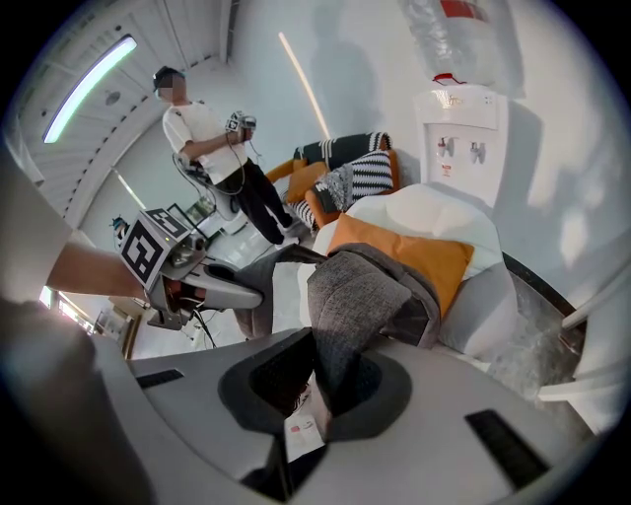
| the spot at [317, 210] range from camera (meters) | 0.77 |
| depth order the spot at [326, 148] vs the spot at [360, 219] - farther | spot at [326, 148] |
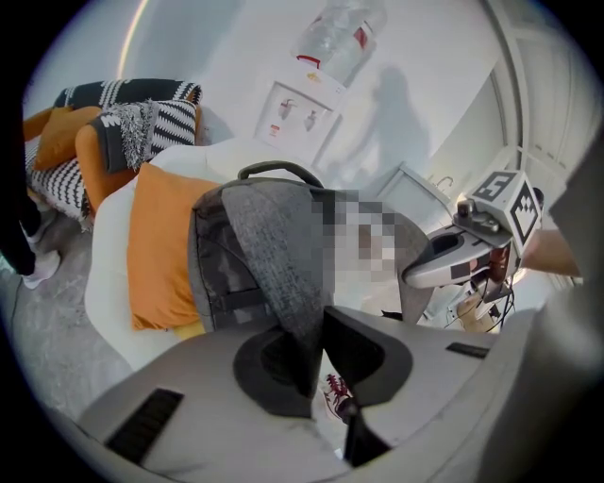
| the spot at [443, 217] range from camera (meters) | 0.76 |
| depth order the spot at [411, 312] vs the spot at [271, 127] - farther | spot at [271, 127] |
